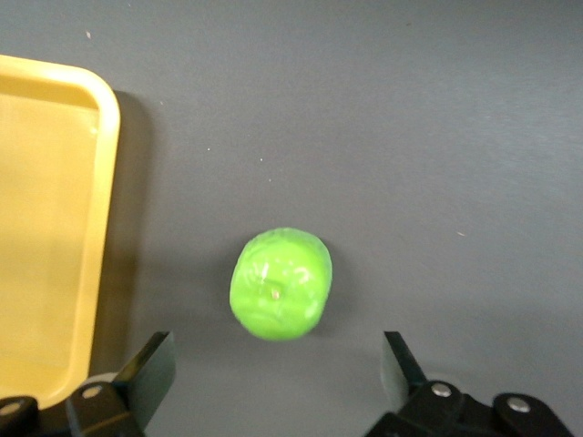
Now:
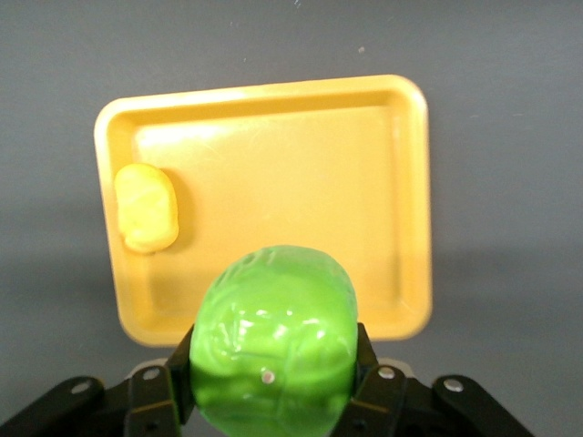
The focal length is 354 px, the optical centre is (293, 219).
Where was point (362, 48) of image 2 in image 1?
[89, 33]
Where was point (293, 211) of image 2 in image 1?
out of view
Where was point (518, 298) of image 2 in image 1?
[226, 392]
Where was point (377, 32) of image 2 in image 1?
[108, 18]
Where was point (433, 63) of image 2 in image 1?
[167, 71]
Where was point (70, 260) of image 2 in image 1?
out of view
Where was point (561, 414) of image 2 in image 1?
out of view
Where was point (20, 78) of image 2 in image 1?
out of view
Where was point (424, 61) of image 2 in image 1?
[157, 66]
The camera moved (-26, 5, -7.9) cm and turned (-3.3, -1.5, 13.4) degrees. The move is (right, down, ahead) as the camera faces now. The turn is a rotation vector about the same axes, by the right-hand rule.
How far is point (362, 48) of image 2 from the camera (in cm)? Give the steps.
Match in image 1: (89, 33)
Lens distortion: small
Without the rotation = (89, 33) rotated by (3.3, 1.5, -13.4) degrees = (55, 62)
Parallax in x = 55 - 362 = -307 px
Pixels from centre = 55 - 293 = -238 px
Depth = (focal length * move right - pixels from centre * move ahead) / parallax = (354 * (-26) - (-238) * (-7.9)) / (-307) = (-9204 - 1880.2) / (-307) = -11084.2 / (-307) = 36.1 cm
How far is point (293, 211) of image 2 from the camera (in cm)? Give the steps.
Match in image 1: out of view, so can't triangulate
Depth ~ 38.0 cm
